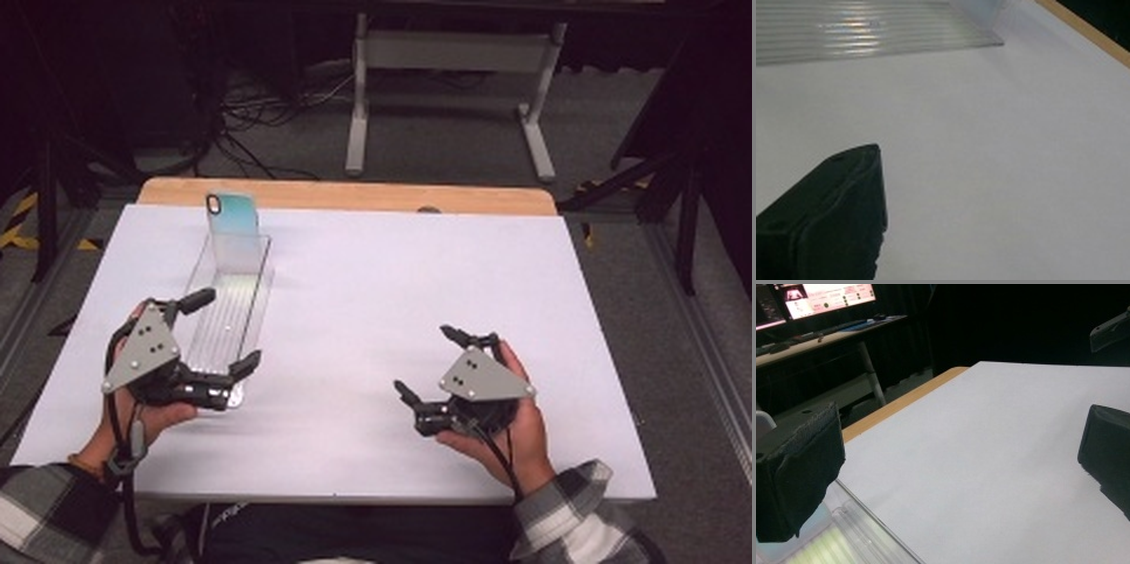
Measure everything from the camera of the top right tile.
distance camera to the tray at (849,24) (millimetres) = 358
3D dist the surface at (782,253) to the tray at (849,24) (millimetres) = 325
the surface at (832,2) camera range (millimetres) = 378
camera range to the surface at (782,253) (millimetres) = 60
